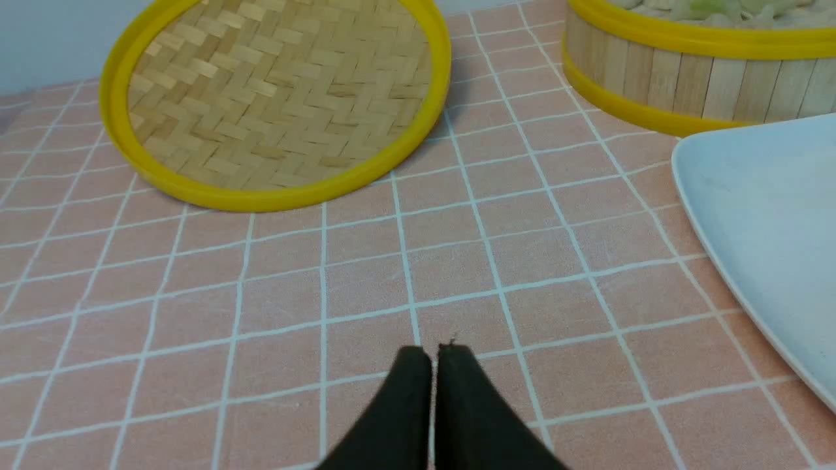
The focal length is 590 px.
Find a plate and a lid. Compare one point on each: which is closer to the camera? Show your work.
Plate: at (757, 216), depth ≈ 31.7 cm
Lid: at (274, 104), depth ≈ 43.2 cm
Comparison: 31.7 < 43.2
Closer: plate
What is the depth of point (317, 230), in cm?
35.7
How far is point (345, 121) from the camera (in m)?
0.42
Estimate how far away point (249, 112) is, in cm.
42.6
